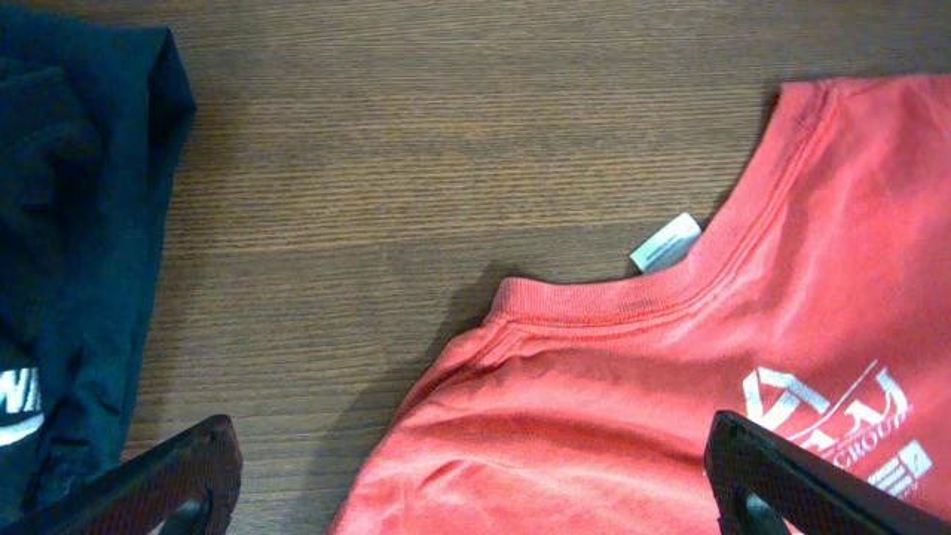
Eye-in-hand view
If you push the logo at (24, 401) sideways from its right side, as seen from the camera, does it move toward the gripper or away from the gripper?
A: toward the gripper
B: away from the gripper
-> B
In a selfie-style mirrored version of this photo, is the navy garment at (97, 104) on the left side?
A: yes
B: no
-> B
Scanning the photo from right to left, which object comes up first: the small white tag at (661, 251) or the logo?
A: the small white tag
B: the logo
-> A
